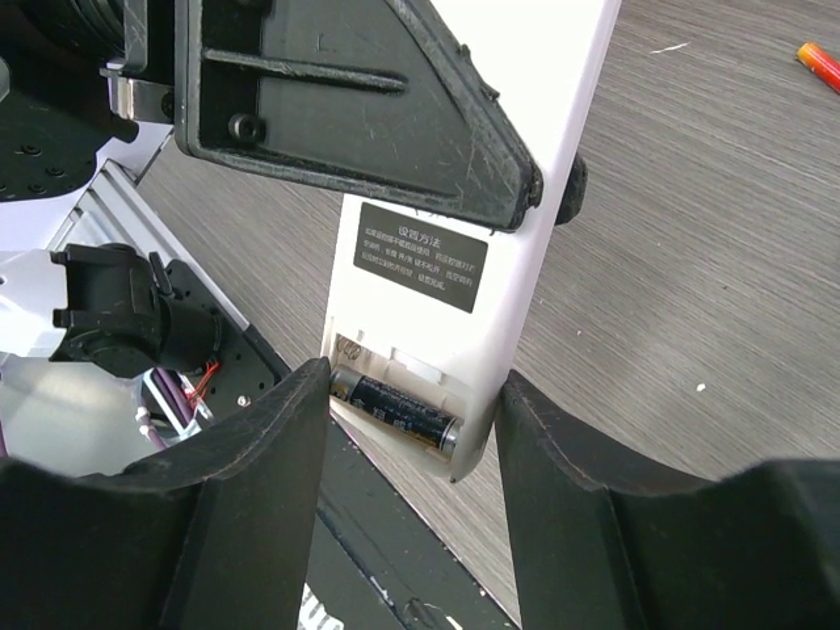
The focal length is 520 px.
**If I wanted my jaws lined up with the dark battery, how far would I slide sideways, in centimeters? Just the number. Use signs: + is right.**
0.5

